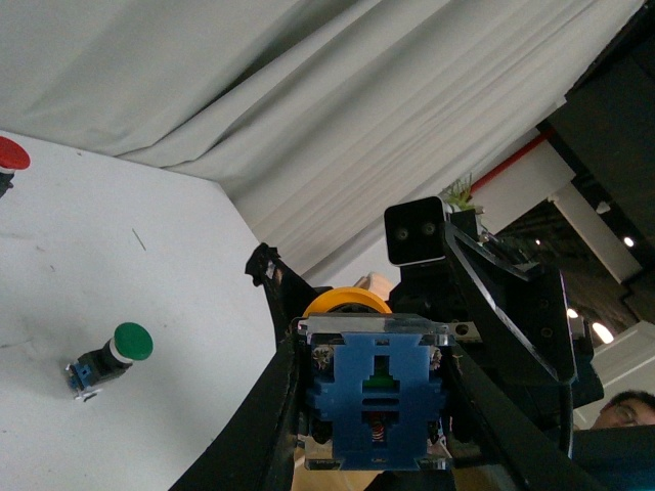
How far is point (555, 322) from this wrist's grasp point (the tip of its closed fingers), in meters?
0.116

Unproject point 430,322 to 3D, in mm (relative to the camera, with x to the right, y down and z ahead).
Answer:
(25, 17, 98)

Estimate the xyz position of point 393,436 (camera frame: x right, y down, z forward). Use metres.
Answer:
(0.014, 0.039, 0.086)

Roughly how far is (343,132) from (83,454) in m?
0.731

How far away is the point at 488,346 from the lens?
160 mm

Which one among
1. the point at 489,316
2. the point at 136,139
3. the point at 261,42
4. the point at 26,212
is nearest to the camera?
the point at 489,316

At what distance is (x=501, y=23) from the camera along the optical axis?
0.880 meters

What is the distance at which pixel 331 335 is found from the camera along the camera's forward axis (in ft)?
0.287

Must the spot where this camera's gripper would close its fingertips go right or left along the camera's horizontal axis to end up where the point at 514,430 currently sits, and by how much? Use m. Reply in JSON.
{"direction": "right", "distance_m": 0.023}

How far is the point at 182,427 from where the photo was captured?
43.6cm

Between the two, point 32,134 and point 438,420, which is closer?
point 438,420

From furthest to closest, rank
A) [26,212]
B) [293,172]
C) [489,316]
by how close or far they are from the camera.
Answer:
[293,172]
[26,212]
[489,316]

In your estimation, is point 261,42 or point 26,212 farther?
point 261,42

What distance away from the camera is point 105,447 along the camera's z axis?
354mm

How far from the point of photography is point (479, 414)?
2.85 inches

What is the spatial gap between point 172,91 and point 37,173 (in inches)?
7.83

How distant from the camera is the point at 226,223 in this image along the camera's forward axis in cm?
86.2

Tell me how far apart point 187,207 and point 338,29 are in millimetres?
401

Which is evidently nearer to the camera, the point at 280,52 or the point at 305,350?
the point at 305,350

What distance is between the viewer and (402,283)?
0.249 meters

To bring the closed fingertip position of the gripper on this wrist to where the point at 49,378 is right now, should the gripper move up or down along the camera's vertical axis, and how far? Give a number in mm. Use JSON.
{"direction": "down", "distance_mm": 90}

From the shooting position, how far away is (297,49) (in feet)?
1.977

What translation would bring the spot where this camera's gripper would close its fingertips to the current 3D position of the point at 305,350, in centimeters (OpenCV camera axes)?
(-1.4, 0.0, -1.3)

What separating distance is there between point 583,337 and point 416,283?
8.8 centimetres

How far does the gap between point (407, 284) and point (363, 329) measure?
0.162m

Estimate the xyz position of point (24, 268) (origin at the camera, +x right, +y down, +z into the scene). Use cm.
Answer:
(-30.1, 1.7, 40.0)

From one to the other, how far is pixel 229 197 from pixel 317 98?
1.124ft
